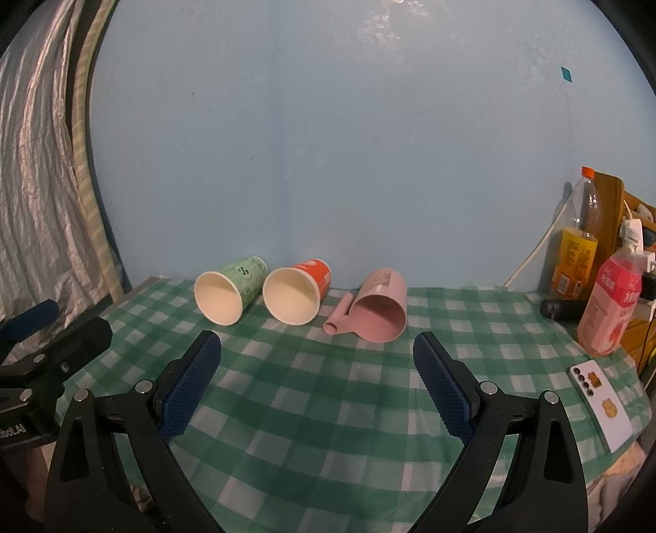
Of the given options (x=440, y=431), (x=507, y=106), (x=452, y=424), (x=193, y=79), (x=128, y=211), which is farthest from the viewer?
(x=128, y=211)

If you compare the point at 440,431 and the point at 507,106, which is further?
the point at 507,106

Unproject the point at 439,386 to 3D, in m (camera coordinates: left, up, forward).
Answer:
(-0.045, -0.045, 0.080)

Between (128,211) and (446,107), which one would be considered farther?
(128,211)

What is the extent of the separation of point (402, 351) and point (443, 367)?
0.237 meters

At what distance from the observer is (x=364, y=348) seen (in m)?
0.309

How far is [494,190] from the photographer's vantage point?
1.106 ft

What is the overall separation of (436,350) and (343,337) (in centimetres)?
25.0

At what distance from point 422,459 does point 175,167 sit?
58.6 cm

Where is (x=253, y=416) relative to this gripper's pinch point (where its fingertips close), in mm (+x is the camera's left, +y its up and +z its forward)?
(66, -113, 87)

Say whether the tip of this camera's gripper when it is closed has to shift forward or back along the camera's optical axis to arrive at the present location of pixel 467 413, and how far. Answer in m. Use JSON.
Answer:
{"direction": "back", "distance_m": 0.070}

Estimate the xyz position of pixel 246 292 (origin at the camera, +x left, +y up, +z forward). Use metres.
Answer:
(0.108, -0.036, 0.362)

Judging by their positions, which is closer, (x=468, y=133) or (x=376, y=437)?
(x=376, y=437)

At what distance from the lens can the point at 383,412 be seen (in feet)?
0.712

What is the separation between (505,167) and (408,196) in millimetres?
188

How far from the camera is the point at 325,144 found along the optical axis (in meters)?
0.364

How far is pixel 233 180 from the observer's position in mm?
412

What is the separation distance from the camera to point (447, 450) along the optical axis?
0.161m

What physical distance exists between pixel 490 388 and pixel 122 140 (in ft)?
2.344

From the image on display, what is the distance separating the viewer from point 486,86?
265mm

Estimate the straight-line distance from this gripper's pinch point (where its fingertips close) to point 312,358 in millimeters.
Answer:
183

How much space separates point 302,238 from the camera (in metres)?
0.434

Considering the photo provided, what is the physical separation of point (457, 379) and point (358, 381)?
20.8 cm

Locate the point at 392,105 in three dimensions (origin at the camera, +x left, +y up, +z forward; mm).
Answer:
(-112, 248, 319)

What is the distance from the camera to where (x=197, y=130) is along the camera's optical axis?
383 millimetres

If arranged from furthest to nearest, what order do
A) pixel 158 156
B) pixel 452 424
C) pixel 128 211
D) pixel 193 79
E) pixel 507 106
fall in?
pixel 128 211, pixel 158 156, pixel 193 79, pixel 507 106, pixel 452 424

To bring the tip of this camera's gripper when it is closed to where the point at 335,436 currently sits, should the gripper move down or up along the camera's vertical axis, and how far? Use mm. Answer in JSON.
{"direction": "down", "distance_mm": 119}
